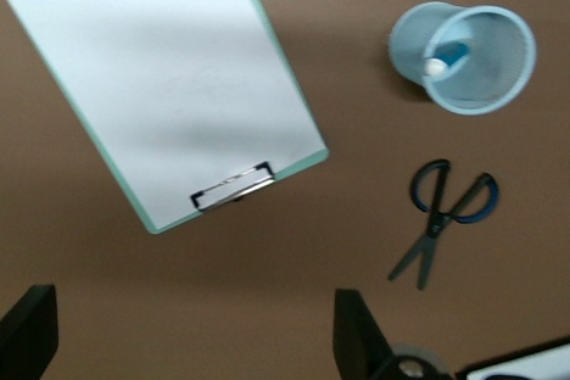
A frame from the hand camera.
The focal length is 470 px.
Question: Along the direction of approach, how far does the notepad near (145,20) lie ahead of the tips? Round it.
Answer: 32cm

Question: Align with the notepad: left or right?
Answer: Left

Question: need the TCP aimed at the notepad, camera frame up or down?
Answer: Up

